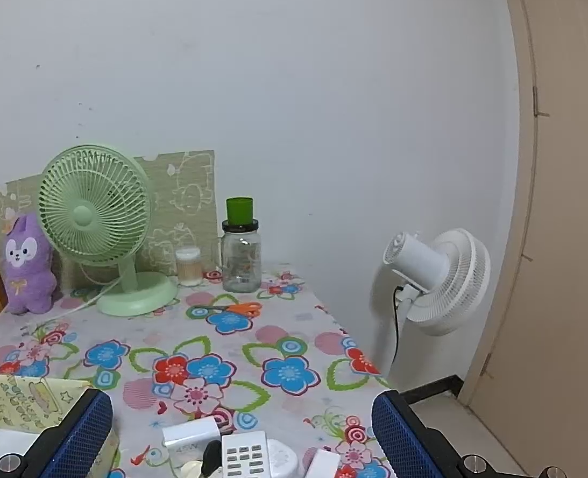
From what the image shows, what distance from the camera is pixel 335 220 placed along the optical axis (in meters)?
0.846

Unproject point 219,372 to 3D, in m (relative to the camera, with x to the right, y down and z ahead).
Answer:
(-0.099, 0.181, 0.415)

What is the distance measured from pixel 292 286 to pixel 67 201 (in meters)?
0.468

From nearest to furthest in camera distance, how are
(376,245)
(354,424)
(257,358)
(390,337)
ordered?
1. (354,424)
2. (257,358)
3. (376,245)
4. (390,337)

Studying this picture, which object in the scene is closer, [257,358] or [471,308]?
[257,358]

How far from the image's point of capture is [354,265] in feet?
2.966

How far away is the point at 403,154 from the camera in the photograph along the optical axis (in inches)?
33.93

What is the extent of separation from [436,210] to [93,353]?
95.9 centimetres

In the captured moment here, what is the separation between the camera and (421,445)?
2.95 inches

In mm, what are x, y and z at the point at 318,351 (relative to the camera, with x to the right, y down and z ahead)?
(39, 167, 476)

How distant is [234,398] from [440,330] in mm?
567

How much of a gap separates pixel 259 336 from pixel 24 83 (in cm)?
73.3

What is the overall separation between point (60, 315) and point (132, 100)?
0.475m

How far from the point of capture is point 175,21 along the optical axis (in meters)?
0.581

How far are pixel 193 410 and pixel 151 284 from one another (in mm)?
353

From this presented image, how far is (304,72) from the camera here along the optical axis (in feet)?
2.344

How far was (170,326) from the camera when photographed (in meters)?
0.522

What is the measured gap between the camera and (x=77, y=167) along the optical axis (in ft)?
1.396

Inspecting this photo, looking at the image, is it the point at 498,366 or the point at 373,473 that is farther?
the point at 498,366

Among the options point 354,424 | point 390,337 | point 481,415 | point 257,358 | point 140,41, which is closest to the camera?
point 354,424

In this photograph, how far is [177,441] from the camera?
253mm

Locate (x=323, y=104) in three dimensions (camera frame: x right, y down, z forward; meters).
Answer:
(0.079, -0.324, 0.751)

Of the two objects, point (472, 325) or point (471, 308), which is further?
point (472, 325)
